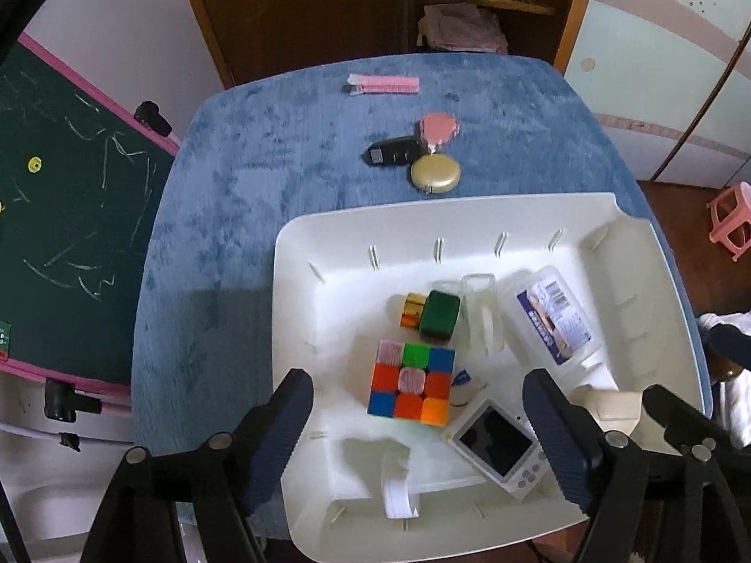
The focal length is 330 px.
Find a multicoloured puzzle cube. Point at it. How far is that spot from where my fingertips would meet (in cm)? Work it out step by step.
Where the fingertips would meet: at (414, 373), depth ~ 13.1 cm
Multicoloured puzzle cube: at (412, 374), depth ~ 21.4 cm
Forward = object depth - fingertip depth = 21.4 - 13.1 = 8.3 cm
Right of the fingertips ~ -0.2 cm
Down from the fingertips ~ 2.3 cm
Total distance = sqrt(forward**2 + right**2 + down**2) = sqrt(8.3**2 + (-0.2)**2 + 2.3**2) = 8.6 cm
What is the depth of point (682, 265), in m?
1.046
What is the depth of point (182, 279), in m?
0.298
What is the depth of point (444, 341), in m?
0.274
